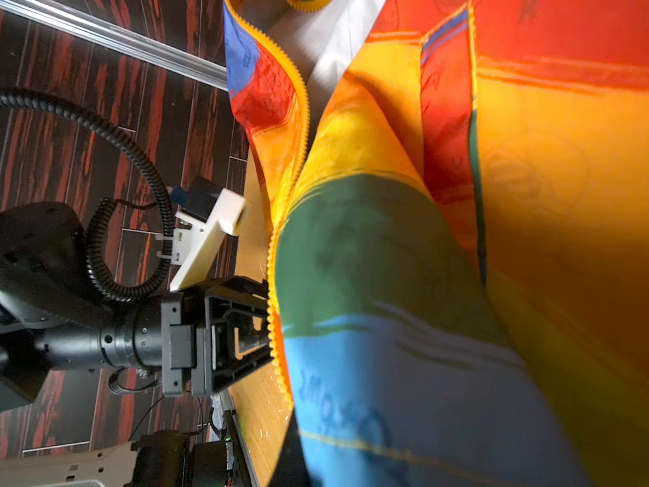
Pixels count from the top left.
Question: What's the distance to the point at column 629, row 128 from the camera position?
Answer: 6.6 centimeters

Question: What's the distance to the point at column 220, row 363 from the camera position?
Answer: 18.8 centimeters

Question: What's the distance to the point at column 143, row 132 from the camera position?
Answer: 67.1 centimeters

Question: What's the distance to the point at column 490, row 257 from the camera position?
Answer: 9.3 centimeters

